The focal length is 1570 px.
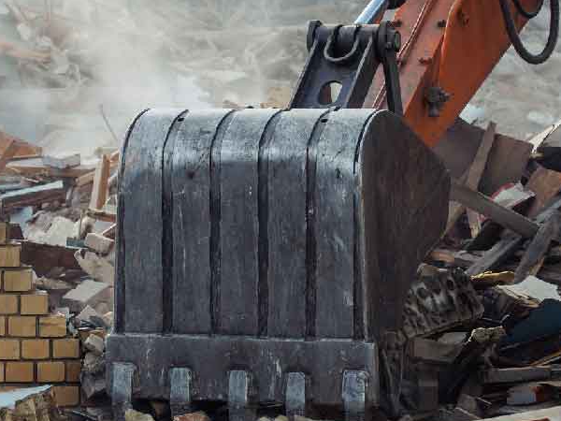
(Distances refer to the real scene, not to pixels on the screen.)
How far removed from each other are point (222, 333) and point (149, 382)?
43cm

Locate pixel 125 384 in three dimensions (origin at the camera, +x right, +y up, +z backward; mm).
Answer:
(-730, -817, -7453)

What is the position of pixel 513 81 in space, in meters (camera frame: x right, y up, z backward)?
(3.97, 2.19, -26.68)

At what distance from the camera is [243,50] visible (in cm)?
2484

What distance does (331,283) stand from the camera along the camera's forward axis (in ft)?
23.5

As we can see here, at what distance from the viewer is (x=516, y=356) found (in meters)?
8.51

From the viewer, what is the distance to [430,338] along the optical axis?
25.9 feet

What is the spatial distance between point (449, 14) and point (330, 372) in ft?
7.52

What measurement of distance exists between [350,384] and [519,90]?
19.8 metres

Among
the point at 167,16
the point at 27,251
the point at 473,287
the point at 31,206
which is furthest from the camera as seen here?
the point at 167,16

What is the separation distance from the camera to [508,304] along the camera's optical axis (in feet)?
29.0

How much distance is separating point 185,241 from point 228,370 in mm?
635

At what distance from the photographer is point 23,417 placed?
23.0 ft

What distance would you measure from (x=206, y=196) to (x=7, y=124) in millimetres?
10947

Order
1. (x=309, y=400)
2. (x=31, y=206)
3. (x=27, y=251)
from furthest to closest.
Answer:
1. (x=31, y=206)
2. (x=27, y=251)
3. (x=309, y=400)

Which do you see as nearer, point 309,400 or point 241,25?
point 309,400

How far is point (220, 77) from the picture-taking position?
894 inches

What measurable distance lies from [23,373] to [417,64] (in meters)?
2.60

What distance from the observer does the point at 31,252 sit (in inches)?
413

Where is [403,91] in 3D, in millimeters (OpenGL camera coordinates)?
(649, 629, -8272)

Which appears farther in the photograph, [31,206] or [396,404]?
[31,206]

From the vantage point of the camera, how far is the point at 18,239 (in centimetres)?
1086

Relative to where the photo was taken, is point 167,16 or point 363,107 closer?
point 363,107
